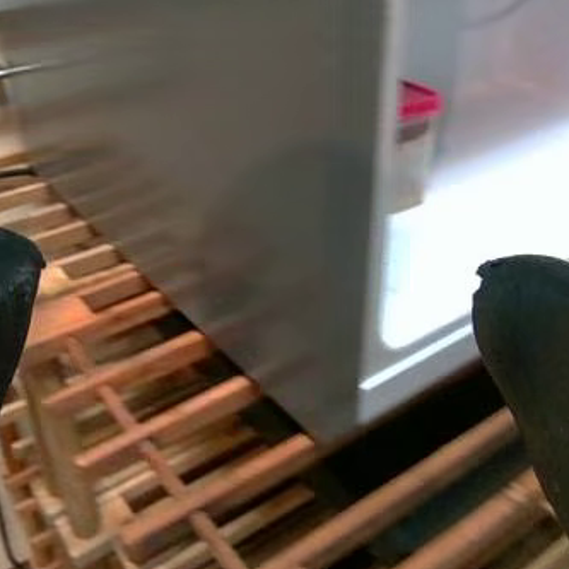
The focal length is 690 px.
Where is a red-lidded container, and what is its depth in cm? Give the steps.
Pixel: (419, 101)
Opposite edges: (408, 207), (423, 85)
Size in pixels = √((423 − 408)² + (207 − 85)²) = 123 px
Actual size ≈ 7.6 cm
Distance from the camera = focal length × actual size ÷ size in pixels = 690 × 7.6 ÷ 123 = 42.6 cm
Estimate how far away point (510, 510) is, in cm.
28.0
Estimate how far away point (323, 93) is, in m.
0.238
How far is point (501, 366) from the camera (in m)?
0.098
